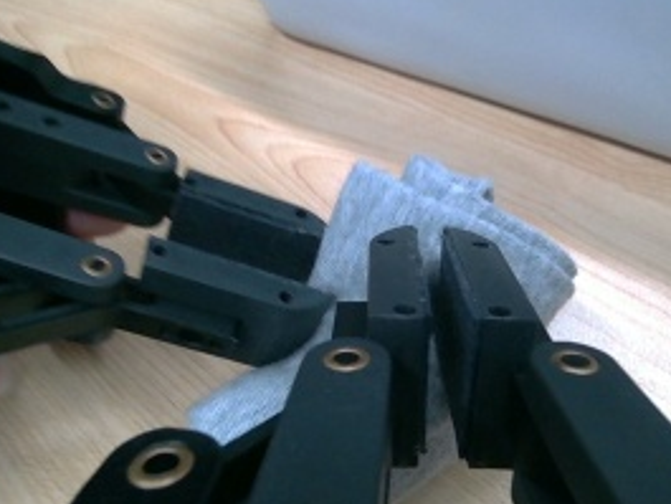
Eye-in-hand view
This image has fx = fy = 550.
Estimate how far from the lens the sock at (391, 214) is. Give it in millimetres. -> 102 mm, roughly.
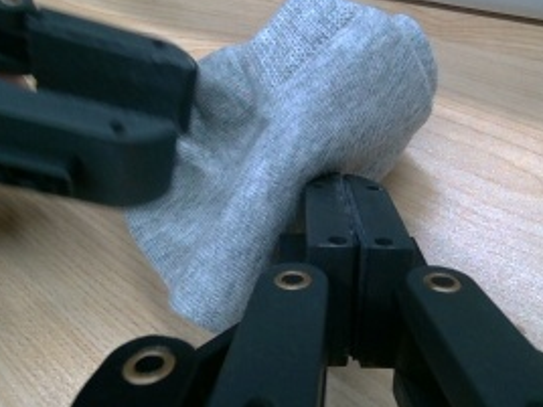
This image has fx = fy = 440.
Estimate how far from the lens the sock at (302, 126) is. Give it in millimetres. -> 81 mm, roughly.
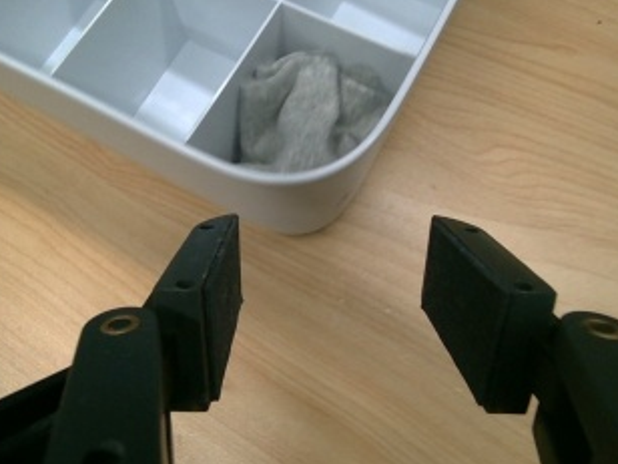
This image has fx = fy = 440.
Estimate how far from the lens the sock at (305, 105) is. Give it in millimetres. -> 177 mm, roughly.
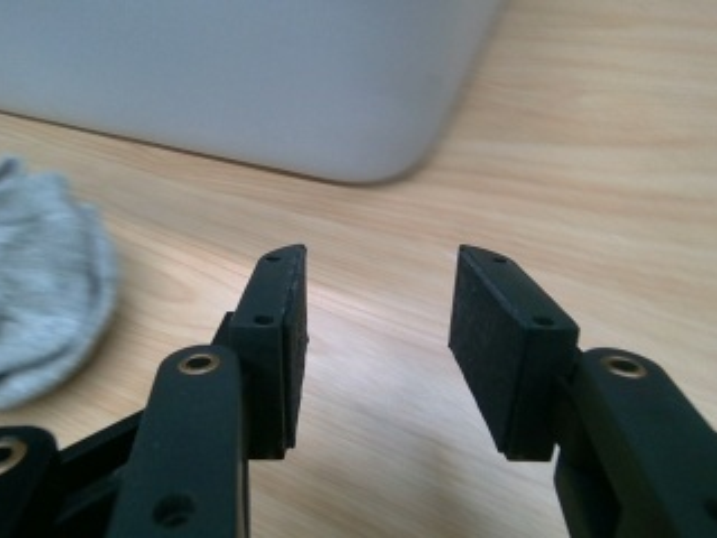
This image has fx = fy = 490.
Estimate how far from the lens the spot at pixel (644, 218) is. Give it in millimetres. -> 168 mm, roughly.
